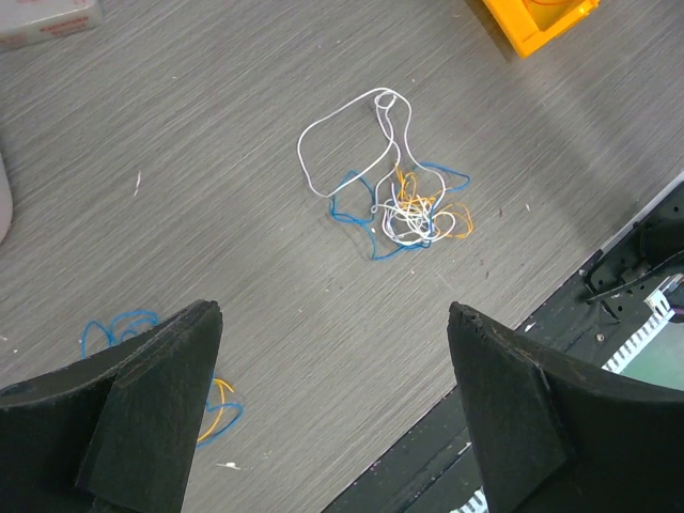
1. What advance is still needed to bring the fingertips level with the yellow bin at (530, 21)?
approx. 39.1 cm
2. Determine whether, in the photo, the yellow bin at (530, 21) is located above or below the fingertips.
above
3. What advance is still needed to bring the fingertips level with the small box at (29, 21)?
approx. 32.0 cm
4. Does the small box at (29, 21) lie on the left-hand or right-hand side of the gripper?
left
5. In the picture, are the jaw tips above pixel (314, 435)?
yes
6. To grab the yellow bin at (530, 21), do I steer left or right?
right
